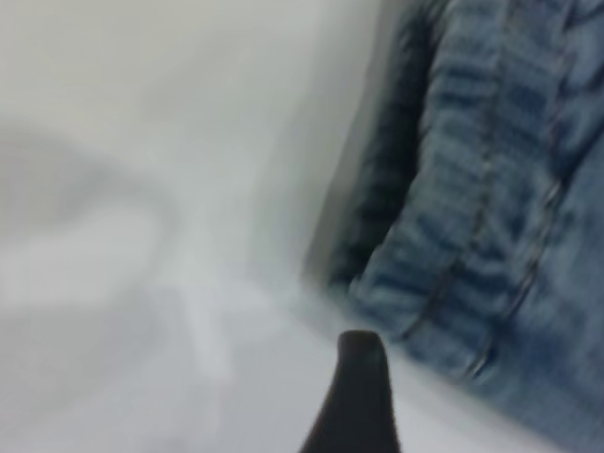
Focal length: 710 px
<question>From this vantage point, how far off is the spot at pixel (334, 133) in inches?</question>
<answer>8.5</answer>
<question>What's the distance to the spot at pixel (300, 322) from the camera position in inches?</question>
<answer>8.0</answer>
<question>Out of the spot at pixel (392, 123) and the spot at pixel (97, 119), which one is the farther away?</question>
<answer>spot at pixel (392, 123)</answer>
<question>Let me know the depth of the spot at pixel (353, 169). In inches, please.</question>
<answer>8.6</answer>
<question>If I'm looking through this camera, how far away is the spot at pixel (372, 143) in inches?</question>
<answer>8.8</answer>
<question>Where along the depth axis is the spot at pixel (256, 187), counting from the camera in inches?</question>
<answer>7.8</answer>
